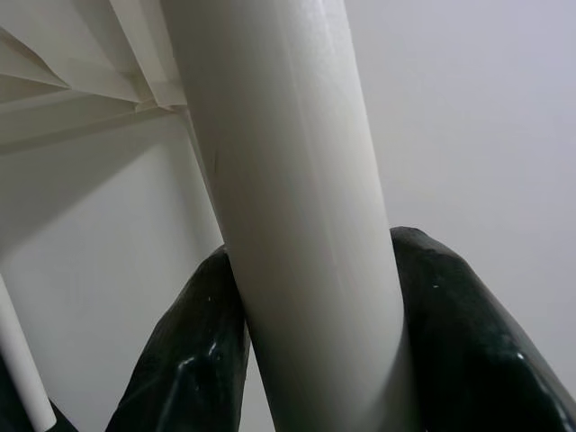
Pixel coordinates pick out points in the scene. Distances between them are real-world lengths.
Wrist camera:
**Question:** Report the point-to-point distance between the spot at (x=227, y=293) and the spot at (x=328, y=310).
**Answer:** 1.9 cm.

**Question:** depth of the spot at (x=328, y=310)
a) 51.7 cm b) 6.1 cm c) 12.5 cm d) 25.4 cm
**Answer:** b)

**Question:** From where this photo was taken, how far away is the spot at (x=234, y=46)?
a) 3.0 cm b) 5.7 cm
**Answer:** b)

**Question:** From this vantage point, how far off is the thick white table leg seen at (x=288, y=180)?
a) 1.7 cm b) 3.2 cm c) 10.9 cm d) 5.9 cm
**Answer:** d)

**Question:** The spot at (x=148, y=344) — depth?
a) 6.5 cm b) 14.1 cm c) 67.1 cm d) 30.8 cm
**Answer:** a)

